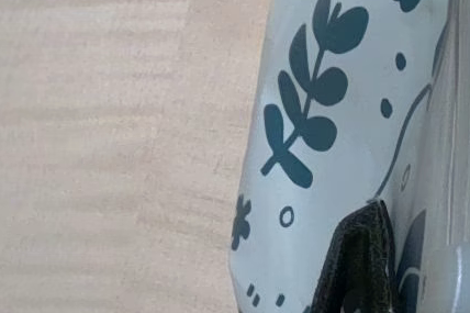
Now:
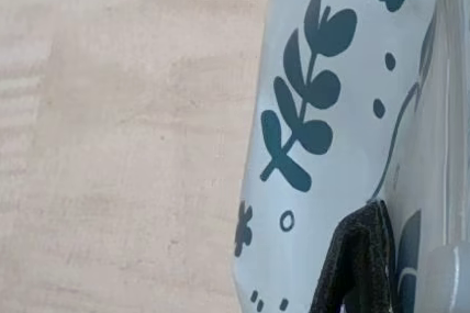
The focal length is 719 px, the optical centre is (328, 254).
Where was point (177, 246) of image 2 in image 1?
hidden
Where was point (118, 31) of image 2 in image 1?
out of view
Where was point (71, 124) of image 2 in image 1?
[221, 35]
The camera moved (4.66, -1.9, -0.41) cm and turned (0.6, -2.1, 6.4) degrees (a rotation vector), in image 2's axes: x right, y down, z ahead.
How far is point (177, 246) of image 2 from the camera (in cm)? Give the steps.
In image 1: hidden, so can't triangulate
Depth by eye ≈ 19.6 cm
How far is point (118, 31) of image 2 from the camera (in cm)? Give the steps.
In image 1: out of view, so can't triangulate
Depth by eye ≈ 22.3 cm
